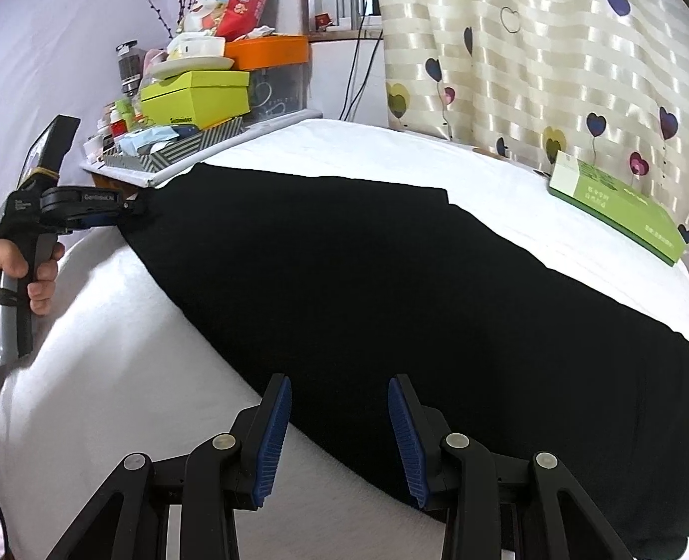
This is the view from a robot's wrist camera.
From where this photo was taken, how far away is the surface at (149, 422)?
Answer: 0.131 meters
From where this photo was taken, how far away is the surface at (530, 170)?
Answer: 0.415 meters
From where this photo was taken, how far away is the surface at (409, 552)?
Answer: 0.089 meters
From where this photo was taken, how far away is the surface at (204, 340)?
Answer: 0.174 meters
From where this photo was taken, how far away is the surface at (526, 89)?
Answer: 0.413 meters
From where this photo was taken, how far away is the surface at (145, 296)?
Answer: 0.203 meters
